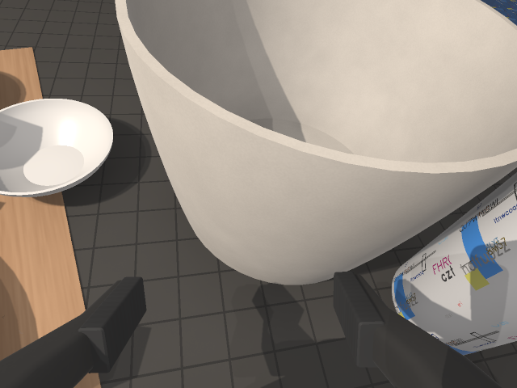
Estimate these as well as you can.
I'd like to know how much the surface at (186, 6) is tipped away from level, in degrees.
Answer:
85 deg.
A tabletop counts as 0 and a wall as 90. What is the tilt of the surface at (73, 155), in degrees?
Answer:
0 deg.
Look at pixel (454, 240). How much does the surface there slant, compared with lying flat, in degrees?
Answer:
90 deg.
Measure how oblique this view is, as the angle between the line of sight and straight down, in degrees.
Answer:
37 deg.
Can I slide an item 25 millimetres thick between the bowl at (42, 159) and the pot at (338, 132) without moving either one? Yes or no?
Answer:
Yes.
